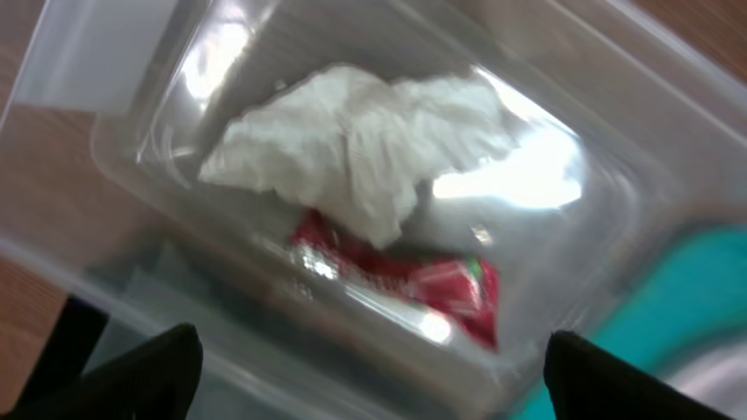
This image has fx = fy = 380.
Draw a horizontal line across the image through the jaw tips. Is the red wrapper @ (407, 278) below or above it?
Above.
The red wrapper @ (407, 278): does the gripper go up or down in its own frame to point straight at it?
down
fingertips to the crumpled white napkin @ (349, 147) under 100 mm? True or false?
False.
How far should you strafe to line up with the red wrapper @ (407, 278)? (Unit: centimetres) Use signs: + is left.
-2.0
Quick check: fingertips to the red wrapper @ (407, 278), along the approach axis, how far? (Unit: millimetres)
105
